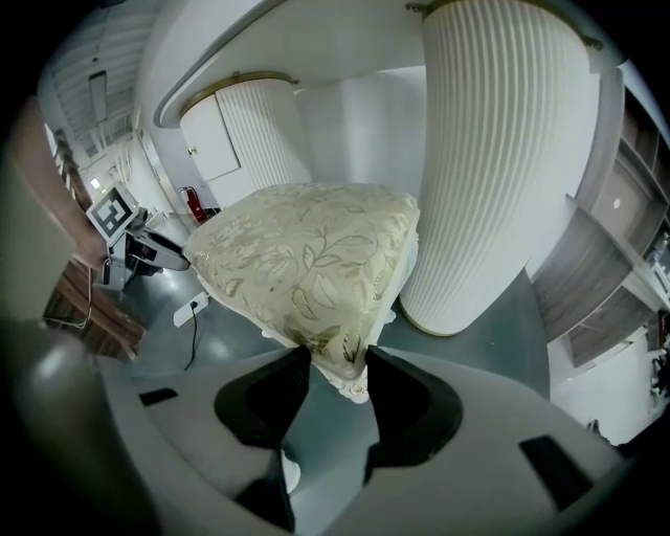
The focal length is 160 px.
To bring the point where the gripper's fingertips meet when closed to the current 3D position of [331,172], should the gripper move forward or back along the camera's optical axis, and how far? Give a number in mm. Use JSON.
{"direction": "forward", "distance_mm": 626}

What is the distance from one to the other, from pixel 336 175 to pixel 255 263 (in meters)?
0.76

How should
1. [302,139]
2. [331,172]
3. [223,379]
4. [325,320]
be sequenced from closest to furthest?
[223,379]
[325,320]
[302,139]
[331,172]

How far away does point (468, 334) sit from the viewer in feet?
1.19

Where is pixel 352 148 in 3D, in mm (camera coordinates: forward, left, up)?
(618, -75, 537)

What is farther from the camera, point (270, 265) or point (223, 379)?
point (270, 265)

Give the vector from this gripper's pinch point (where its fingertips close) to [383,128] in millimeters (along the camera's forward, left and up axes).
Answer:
(406, -204, 622)

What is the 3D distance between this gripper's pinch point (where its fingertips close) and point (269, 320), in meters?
0.04

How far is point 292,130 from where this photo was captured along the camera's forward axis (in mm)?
433

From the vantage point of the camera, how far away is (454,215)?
199 mm

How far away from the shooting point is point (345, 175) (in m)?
0.72

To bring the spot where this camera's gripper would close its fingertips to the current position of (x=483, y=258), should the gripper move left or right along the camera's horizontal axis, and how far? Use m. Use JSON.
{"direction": "right", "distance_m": 0.239}

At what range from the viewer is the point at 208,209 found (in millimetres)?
1514

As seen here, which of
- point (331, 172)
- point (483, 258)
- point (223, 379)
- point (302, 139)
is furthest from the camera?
point (331, 172)

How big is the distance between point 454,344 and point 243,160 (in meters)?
0.89

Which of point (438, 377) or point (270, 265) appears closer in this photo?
point (438, 377)

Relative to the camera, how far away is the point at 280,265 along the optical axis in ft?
0.42

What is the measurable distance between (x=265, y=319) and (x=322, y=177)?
2.725 feet

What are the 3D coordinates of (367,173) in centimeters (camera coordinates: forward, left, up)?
(67.9, -15.3, 44.2)

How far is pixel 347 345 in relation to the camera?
96mm

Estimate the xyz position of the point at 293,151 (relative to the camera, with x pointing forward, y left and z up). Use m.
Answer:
(0.480, 0.150, 0.410)

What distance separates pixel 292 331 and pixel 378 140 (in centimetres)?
76.9

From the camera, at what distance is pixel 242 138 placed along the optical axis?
39.3 centimetres

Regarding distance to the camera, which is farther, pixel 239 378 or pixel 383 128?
pixel 383 128

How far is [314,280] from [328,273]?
11 millimetres

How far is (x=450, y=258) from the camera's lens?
236 millimetres

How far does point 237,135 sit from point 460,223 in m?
0.66
